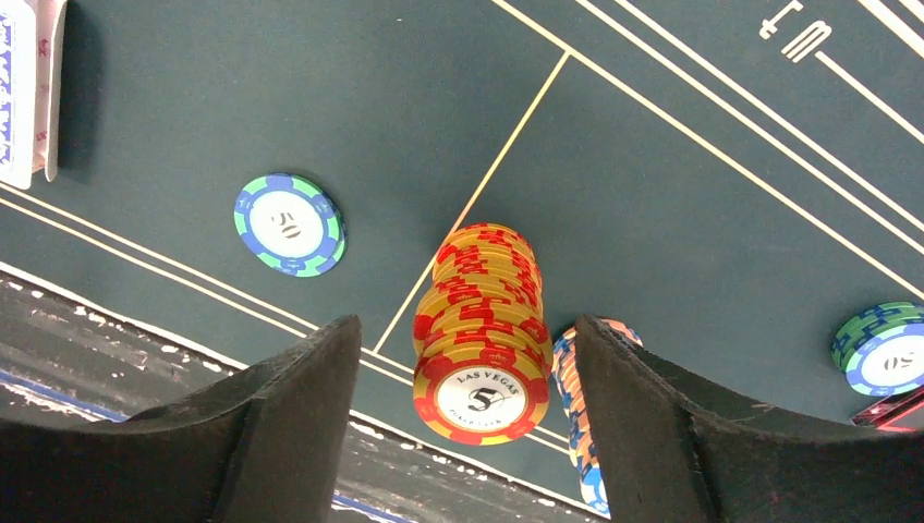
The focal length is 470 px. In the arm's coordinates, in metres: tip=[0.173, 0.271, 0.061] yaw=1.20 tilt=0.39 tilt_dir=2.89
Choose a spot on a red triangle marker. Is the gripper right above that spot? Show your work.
Red triangle marker: at (892, 411)
Where the gripper would land: (464, 351)
Error right in the image ≈ 0.197 m
Error up in the image ≈ -0.065 m
Image right, in the arm's axes = (cos(yaw), sin(yaw)) = (cos(1.20), sin(1.20)) = (0.362, 0.932)
Image up, in the arm's axes = (-sin(yaw), cos(yaw)) = (-0.932, 0.362)
Move = error right * image right + error up * image up = 0.197 * (0.362, 0.932) + (-0.065) * (-0.932, 0.362) = (0.132, 0.160) m
New position = tip + move = (0.173, 0.271) + (0.132, 0.160) = (0.305, 0.431) m
Distance to move = sqrt(0.132^2 + 0.160^2) = 0.207 m
Lined up (within 0.02 m)? 0.207 >= 0.02, so no
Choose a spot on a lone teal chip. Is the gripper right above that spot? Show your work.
Lone teal chip: at (289, 224)
Where the gripper would land: (464, 351)
Error right in the image ≈ -0.069 m
Error up in the image ≈ 0.026 m
Image right, in the arm's axes = (cos(yaw), sin(yaw)) = (cos(1.20), sin(1.20)) = (0.362, 0.932)
Image up, in the arm's axes = (-sin(yaw), cos(yaw)) = (-0.932, 0.362)
Move = error right * image right + error up * image up = -0.069 * (0.362, 0.932) + 0.026 * (-0.932, 0.362) = (-0.049, -0.055) m
New position = tip + move = (0.173, 0.271) + (-0.049, -0.055) = (0.124, 0.216) m
Distance to move = sqrt((-0.049)^2 + (-0.055)^2) = 0.074 m
Lined up (within 0.02 m)? 0.074 >= 0.02, so no
